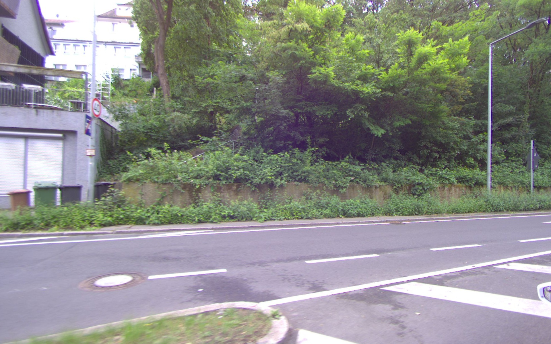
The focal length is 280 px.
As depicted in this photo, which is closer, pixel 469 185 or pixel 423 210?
pixel 423 210

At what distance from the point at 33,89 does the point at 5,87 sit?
0.94 meters

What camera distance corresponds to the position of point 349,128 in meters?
15.1

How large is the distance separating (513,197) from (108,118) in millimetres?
20991

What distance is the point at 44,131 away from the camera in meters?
11.4

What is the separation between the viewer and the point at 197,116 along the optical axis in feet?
50.2

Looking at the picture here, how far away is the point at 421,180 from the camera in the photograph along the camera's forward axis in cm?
1267

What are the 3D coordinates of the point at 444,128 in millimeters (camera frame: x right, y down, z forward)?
(9323, -2447, 15822)

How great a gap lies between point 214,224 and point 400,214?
733cm

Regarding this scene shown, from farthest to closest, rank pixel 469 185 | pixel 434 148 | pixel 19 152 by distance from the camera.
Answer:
pixel 434 148 → pixel 469 185 → pixel 19 152

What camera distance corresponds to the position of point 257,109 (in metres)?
11.8

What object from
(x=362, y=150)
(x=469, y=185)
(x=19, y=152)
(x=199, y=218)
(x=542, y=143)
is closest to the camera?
(x=199, y=218)

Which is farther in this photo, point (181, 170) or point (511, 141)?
point (511, 141)

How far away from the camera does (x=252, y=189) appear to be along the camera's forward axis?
1049 centimetres

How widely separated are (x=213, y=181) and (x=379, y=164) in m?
8.56

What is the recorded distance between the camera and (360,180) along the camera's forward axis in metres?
12.4

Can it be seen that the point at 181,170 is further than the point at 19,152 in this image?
No

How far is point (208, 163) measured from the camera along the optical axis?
1041 centimetres

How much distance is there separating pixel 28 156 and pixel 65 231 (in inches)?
237

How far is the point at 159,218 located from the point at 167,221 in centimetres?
30

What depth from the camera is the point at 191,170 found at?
34.5 feet

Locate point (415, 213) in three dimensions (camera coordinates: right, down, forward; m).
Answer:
(5.65, 1.56, 11.53)

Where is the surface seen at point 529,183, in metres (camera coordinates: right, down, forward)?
(14.65, 0.49, 16.45)
